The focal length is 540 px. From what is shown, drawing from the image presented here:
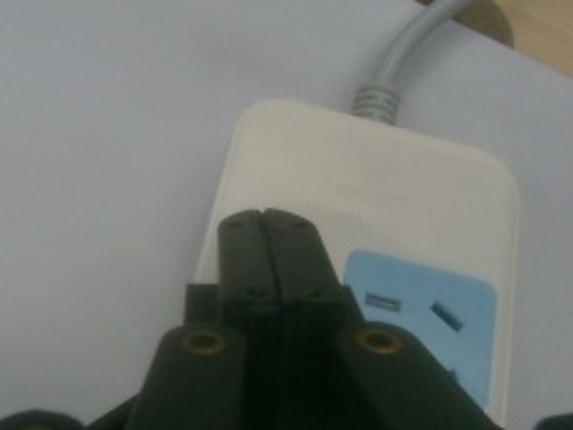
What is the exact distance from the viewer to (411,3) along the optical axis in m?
0.191

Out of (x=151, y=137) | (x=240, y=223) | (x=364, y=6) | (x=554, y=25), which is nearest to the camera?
(x=240, y=223)

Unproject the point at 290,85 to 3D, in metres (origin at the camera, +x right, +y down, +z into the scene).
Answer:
(0.001, -0.041, 0.170)

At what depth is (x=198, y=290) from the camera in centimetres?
8.8

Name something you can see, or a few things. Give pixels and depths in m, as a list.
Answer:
- white power strip (381, 206): 0.132 m

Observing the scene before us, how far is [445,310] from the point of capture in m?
0.126

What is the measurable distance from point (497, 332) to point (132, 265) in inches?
3.58

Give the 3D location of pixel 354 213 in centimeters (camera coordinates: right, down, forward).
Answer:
(1.5, 0.0, 13.0)

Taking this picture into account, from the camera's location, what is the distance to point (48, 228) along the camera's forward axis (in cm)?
14.0

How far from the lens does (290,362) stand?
79 mm

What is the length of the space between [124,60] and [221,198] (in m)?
0.066

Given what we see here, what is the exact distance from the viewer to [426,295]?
0.414ft

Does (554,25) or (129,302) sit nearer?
(129,302)

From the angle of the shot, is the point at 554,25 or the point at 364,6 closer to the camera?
the point at 364,6

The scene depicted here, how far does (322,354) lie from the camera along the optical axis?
0.260ft

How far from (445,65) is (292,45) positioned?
0.052 metres

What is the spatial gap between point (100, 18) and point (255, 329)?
0.421ft

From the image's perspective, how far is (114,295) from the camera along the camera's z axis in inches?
5.46
